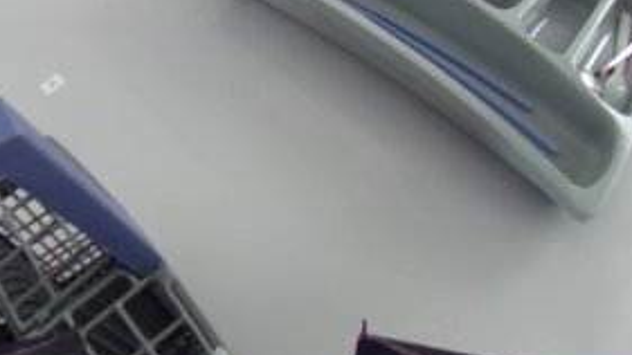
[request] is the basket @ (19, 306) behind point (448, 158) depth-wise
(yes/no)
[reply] no
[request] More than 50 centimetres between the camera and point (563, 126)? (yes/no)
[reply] no
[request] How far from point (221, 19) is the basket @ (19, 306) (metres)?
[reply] 0.302
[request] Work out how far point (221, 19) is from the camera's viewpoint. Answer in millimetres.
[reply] 399
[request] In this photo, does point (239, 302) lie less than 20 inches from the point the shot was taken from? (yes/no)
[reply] yes
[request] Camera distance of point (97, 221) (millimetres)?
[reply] 131
